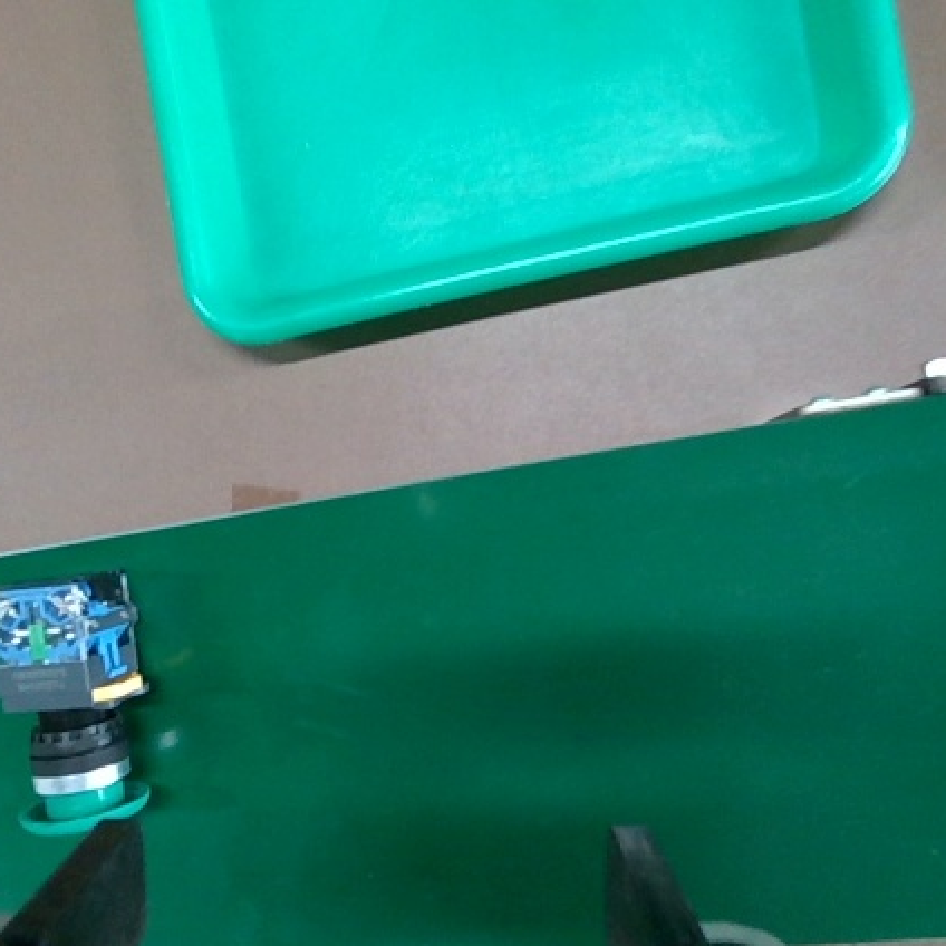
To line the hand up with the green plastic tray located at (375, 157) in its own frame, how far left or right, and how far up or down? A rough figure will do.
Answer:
Shift 1 cm left and 19 cm up.
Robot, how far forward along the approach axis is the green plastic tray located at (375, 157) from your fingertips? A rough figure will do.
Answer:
19 cm in the pointing direction.
